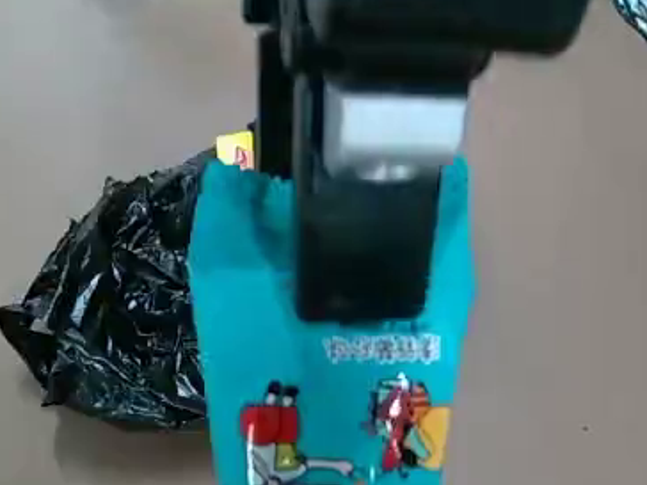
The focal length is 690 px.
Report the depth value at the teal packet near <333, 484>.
4.1 inches.
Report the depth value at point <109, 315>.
24.2 inches.
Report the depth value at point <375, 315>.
4.0 inches.
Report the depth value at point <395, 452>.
4.0 inches.
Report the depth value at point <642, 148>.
28.8 inches.
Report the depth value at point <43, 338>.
22.8 inches.
